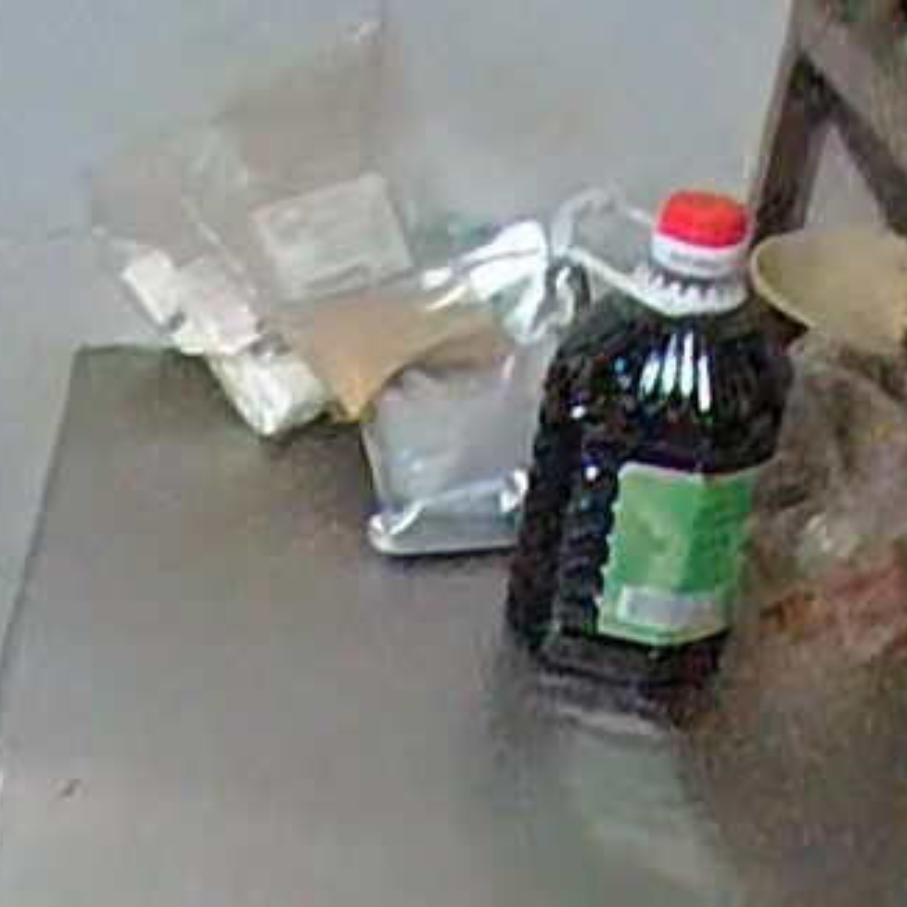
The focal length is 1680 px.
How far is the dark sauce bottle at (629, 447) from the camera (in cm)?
92.9
